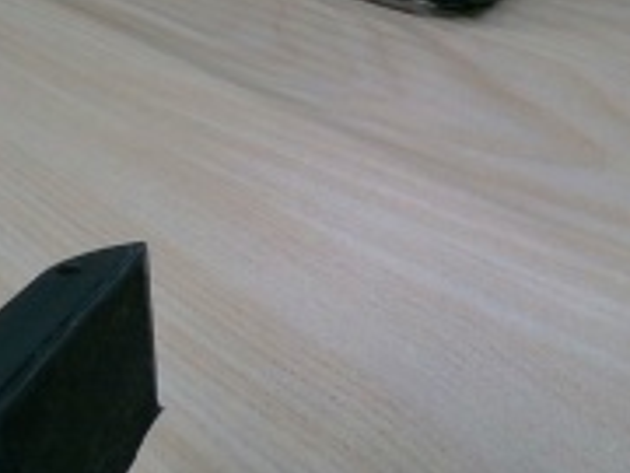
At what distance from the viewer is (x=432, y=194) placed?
6.83 inches

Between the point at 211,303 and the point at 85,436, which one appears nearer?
the point at 85,436

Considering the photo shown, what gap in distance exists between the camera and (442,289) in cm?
15.4

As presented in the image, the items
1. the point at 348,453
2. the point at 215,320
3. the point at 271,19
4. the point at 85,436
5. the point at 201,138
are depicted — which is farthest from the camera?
the point at 271,19

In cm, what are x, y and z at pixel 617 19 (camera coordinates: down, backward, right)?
(-6.0, -20.4, 8.4)

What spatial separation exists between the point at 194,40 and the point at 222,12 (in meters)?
0.02

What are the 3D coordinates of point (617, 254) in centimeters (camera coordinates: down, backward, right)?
(0.4, -15.0, 6.2)

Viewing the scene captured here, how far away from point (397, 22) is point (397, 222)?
82mm

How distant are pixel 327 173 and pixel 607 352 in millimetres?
80

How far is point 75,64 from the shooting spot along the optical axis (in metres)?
0.25

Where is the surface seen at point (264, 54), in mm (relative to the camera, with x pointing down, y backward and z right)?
(-54, -228, -15)

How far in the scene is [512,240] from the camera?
0.16 m

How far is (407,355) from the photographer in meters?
0.14

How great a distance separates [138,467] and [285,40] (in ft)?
0.45

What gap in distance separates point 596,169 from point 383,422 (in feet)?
0.25

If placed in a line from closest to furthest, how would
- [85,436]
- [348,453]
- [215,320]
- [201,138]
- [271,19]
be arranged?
[85,436], [348,453], [215,320], [201,138], [271,19]

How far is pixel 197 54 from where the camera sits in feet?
0.77

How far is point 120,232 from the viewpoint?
188mm

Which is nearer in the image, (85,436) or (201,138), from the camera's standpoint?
(85,436)

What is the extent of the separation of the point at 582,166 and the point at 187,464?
105mm

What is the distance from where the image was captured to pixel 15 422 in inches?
2.59

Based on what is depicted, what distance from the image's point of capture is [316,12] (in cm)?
23.8

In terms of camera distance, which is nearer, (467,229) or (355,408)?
(355,408)
